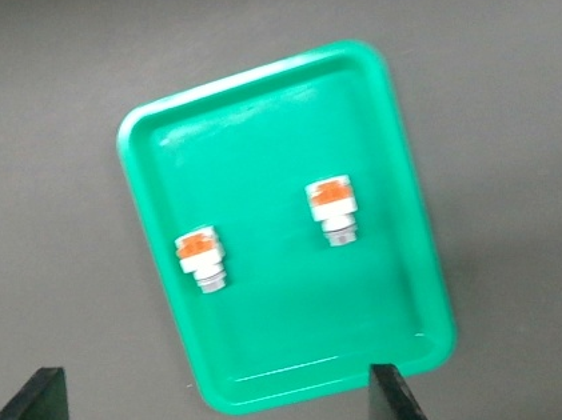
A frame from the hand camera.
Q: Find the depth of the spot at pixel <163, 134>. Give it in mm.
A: Around 520 mm.
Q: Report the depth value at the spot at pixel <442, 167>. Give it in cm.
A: Its depth is about 51.7 cm.
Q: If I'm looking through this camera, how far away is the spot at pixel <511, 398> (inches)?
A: I'd say 21.8 in.
